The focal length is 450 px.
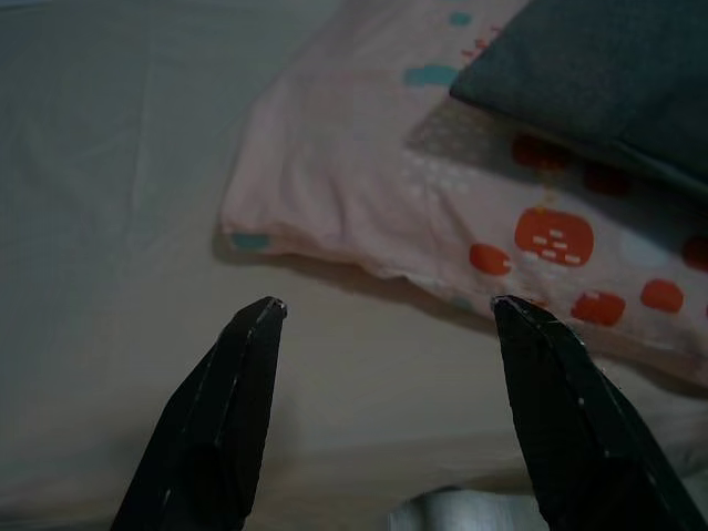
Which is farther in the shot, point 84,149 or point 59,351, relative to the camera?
point 84,149

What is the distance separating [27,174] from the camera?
1.601ft

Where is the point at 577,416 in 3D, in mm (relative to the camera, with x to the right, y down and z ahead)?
(36, 24, 72)

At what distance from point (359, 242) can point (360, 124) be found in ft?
0.299

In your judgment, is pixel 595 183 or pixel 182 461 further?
pixel 595 183

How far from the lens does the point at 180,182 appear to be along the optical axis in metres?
0.473

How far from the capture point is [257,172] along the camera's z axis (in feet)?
1.136

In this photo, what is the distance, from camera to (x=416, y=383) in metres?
0.352

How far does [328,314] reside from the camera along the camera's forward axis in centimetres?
38.1

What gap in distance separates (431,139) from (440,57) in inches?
2.99

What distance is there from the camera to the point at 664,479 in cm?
6.2

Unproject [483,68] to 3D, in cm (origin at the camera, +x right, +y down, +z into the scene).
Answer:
(7.4, -11.3, 25.8)

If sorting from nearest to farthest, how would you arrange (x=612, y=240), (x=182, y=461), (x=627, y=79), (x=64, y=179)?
(x=182, y=461) → (x=627, y=79) → (x=612, y=240) → (x=64, y=179)

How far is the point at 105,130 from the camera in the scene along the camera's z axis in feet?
1.728

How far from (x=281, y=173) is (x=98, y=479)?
0.256m

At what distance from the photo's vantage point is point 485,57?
25.8 cm

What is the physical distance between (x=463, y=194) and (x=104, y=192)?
37.2 cm

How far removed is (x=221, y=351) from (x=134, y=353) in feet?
1.061

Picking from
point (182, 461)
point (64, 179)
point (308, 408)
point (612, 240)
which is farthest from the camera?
point (64, 179)

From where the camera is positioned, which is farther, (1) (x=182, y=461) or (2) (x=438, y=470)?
(2) (x=438, y=470)

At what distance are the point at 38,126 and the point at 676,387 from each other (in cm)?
69.5

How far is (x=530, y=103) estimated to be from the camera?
0.806 feet

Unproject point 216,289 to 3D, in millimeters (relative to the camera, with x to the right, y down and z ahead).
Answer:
(-120, 21, 396)
